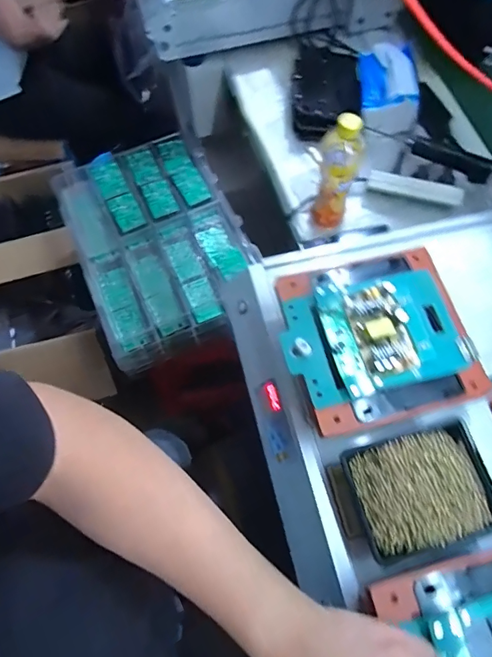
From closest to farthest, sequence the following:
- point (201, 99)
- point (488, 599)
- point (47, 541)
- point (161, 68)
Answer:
1. point (47, 541)
2. point (488, 599)
3. point (201, 99)
4. point (161, 68)

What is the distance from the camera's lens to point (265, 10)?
0.930m

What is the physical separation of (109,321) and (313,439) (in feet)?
1.808

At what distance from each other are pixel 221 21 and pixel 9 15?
0.716 m

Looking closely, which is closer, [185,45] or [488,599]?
[488,599]

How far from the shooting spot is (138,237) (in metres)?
1.010

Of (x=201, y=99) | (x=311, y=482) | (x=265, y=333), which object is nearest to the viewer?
(x=311, y=482)

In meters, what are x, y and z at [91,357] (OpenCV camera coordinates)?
(-0.415, 0.077, 1.172)

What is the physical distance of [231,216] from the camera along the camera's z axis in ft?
3.234

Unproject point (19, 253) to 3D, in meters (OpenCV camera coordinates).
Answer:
(-0.643, -0.214, 1.248)

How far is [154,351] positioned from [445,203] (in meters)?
0.642

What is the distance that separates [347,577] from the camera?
466mm

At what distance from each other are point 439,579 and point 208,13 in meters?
1.047

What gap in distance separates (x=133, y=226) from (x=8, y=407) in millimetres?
802

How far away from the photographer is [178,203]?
1.040m

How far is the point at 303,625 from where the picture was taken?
1.124 ft

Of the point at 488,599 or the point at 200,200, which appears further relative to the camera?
the point at 200,200

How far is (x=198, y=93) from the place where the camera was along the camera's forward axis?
1065 mm

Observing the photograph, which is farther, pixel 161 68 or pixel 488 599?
pixel 161 68

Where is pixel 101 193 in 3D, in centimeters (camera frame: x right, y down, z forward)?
(-34.1, -31.6, 103.5)

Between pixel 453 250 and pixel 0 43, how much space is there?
117.9cm

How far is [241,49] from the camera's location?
0.997 metres

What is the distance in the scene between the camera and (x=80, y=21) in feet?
4.408
